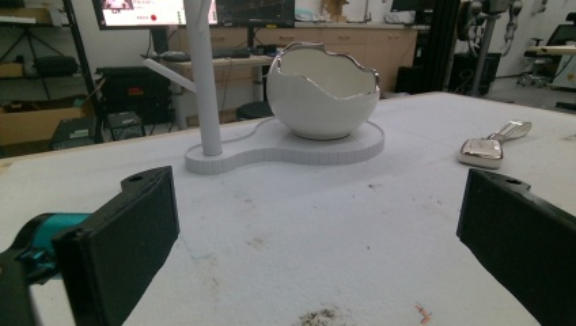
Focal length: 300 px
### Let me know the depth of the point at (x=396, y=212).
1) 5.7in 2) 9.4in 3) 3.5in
2

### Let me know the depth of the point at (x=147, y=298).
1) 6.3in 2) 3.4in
1

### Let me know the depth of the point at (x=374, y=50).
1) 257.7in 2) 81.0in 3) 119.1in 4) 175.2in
3

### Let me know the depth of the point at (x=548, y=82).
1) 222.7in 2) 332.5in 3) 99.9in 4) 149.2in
4

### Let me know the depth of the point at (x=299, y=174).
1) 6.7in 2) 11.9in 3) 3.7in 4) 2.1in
2

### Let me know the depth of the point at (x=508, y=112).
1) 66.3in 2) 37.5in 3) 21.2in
3

